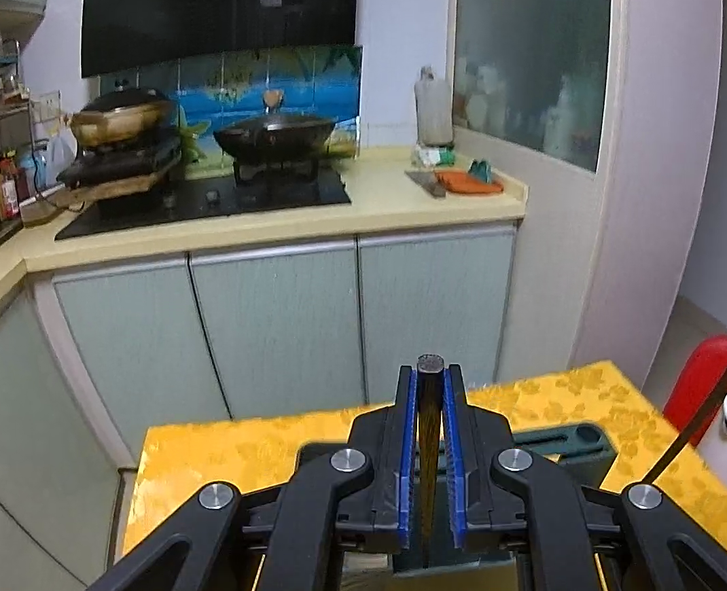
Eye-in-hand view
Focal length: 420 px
Question: distance camera the worktop @ <561, 405>
(in centimetres)
Answer: Around 48.8 centimetres.

Question: Tell me the distance from the viewpoint to the surface at <183, 160>. (in centimetres)
Answer: Approximately 123.3 centimetres.

Question: From the camera, how far is the surface at <590, 251> (centimetres)?
Answer: Roughly 69.1 centimetres from the viewpoint.

Question: Now find how far the surface at <662, 245> is from the worktop @ <561, 405>. (in centimetres)
Answer: Looks like 49.1 centimetres.

Question: Is the surface at <636, 198> or is the surface at <112, 496> the farther one from the camera?
Answer: The surface at <112, 496> sits farther back.

Question: How far back from the lens is the surface at <172, 213> (centimetres)?
Answer: Around 88.1 centimetres.

Question: Looking at this photo, is the surface at <322, 367> farther from the camera than the surface at <662, 245>? True or false?
Answer: true

Question: I want to know how far the surface at <590, 251> is from the surface at <636, 198>. (in centimetres)
Answer: I'd say 13.8 centimetres.

